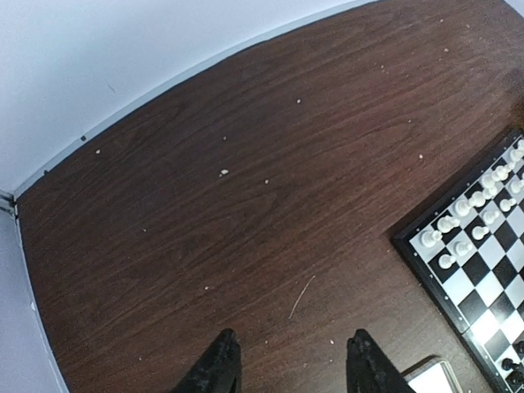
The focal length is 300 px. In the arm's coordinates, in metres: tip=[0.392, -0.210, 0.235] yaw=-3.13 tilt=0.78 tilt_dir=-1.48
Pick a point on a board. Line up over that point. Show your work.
Board: at (493, 293)
Spot straight below the gripper: (308, 310)
Offset right in the picture ≈ 0.222 m
Offset up in the picture ≈ 0.001 m
Picture right, in the arm's axes = (cos(yaw), sin(yaw)) = (cos(-3.13), sin(-3.13)) = (-1.000, -0.012)
Picture up, in the arm's axes = (-sin(yaw), cos(yaw)) = (0.012, -1.000)
Move = offset right × picture right + offset up × picture up = 0.222 × (-1.000, -0.012) + 0.001 × (0.012, -1.000) = (-0.222, -0.004) m
New position = tip + move = (0.392, -0.210) + (-0.222, -0.004) = (0.170, -0.214) m
Distance to move = √((-0.222)² + (-0.004)²) = 0.222 m
Already lined up (within 0.02 m)? 0.222 ≥ 0.02, so no
